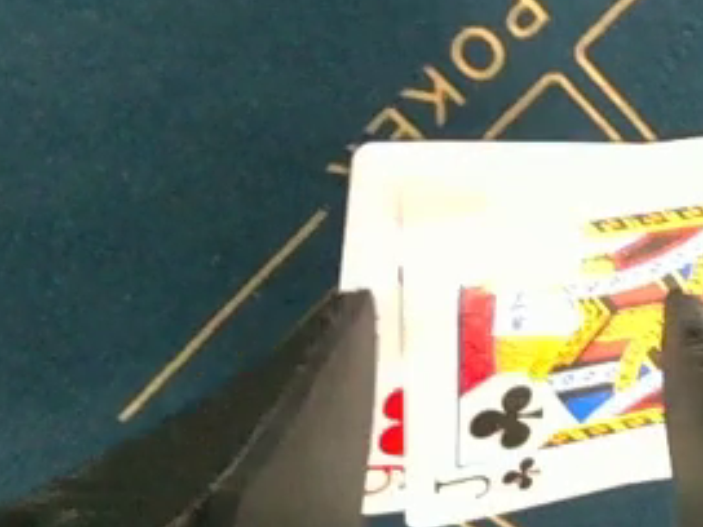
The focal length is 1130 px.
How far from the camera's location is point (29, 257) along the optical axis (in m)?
0.152

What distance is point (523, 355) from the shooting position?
0.177 meters

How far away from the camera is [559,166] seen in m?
0.164

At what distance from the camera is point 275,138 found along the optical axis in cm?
15.2

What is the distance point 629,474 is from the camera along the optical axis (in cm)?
19.5

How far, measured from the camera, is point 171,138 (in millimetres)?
149

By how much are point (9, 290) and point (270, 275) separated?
0.110ft

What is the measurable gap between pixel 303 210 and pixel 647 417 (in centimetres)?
7.4

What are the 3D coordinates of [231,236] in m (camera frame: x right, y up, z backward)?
(-0.016, 0.004, -0.157)

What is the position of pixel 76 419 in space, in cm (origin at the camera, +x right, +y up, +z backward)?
(-3.7, -2.1, -16.4)

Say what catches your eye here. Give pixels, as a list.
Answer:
- red-suited card [388, 352]

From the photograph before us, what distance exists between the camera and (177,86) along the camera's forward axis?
0.479 ft

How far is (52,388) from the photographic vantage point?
0.161m

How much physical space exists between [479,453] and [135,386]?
0.184 feet

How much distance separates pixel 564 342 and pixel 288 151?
0.185ft
